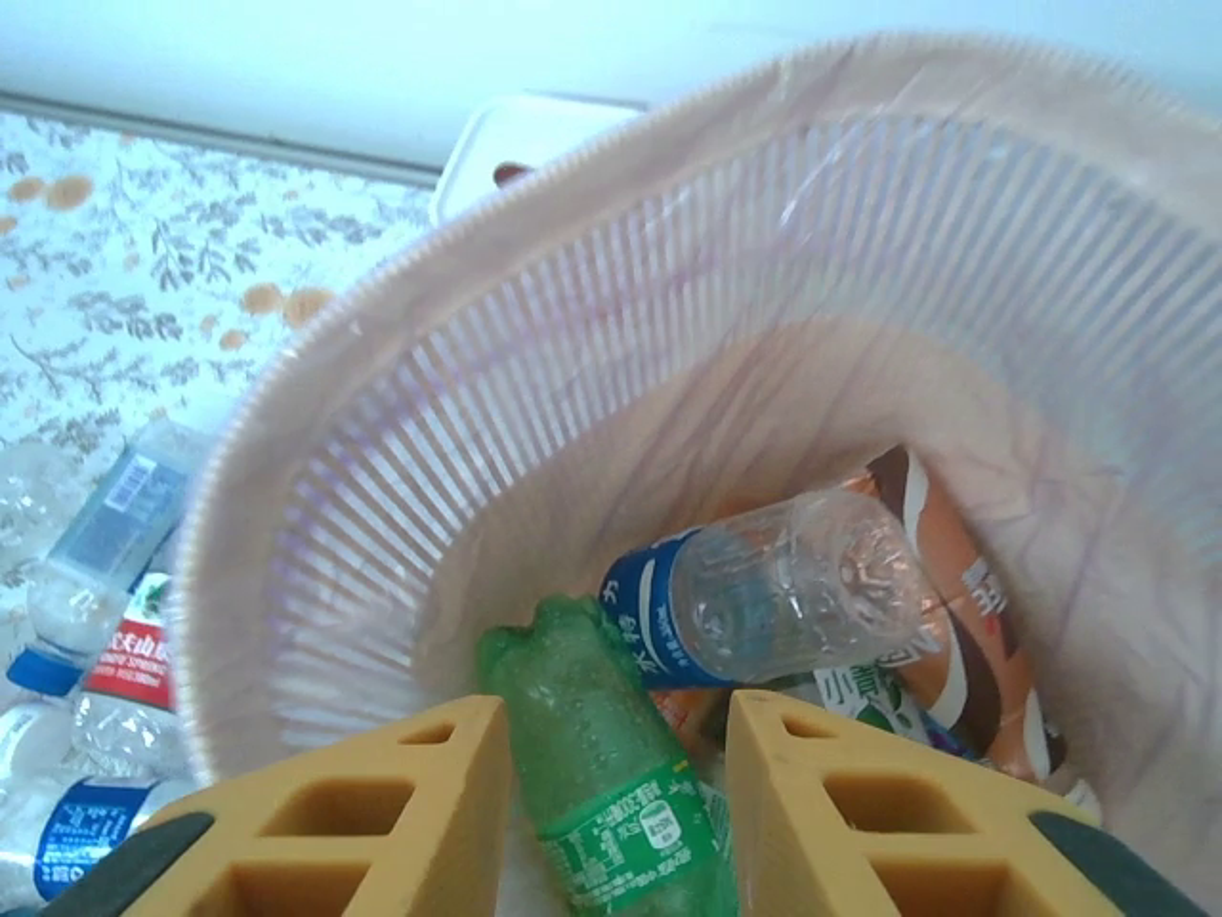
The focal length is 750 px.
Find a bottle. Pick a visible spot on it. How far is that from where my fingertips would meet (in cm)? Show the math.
Where the fingertips would meet: at (617, 731), depth ≈ 9.4 cm
Bottle: at (804, 583), depth ≈ 24.8 cm
Ahead = object depth - fingertip depth = 24.8 - 9.4 = 15.4 cm
Right of the fingertips ≈ 6.3 cm
Down from the fingertips ≈ 0.8 cm
Total distance = √(ahead² + right² + down²) = √(15.4² + 6.3² + 0.8²) = 16.7 cm
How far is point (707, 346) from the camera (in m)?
0.256
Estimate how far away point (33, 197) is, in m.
0.616
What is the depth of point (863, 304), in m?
0.259
